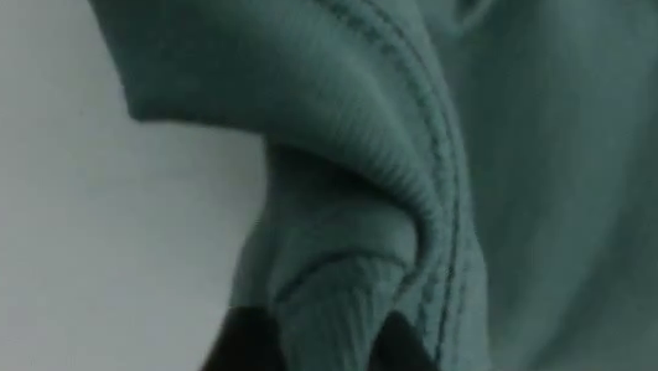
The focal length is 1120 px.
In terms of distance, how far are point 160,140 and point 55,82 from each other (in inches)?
1.27

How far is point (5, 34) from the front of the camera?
11.20 inches

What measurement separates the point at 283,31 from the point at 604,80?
0.631 feet

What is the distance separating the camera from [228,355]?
0.10m

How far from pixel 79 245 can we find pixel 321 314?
0.682ft

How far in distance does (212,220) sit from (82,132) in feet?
0.14

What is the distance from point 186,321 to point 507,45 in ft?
0.38

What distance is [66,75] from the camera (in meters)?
0.29

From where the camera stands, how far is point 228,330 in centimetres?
11.0

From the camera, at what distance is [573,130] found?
299mm

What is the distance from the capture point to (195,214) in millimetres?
309

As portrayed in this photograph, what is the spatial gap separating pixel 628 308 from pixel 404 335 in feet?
0.76

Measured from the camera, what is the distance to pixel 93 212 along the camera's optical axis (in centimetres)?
29.9

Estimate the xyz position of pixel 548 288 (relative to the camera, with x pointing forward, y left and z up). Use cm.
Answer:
(31.3, -6.0, -2.8)

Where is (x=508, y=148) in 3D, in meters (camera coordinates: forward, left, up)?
(0.296, -0.047, 0.010)

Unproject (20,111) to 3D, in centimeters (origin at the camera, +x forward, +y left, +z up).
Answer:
(28.9, 8.0, 1.9)

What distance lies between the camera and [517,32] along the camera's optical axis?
289 millimetres

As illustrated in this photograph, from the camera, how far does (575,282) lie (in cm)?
31.7
